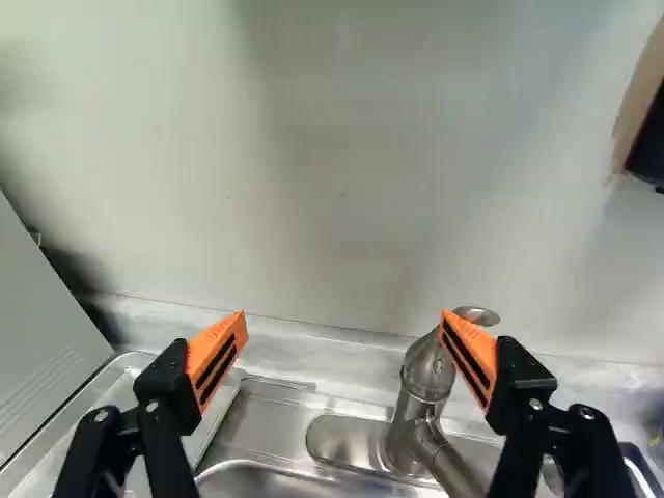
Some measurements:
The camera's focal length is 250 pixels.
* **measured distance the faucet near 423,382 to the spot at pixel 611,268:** 21.8 centimeters.
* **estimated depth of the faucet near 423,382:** 20.9 centimeters.
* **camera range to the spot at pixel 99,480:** 7.9 centimeters.
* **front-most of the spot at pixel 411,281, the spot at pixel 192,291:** The spot at pixel 411,281.
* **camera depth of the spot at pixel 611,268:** 23.2 centimeters.
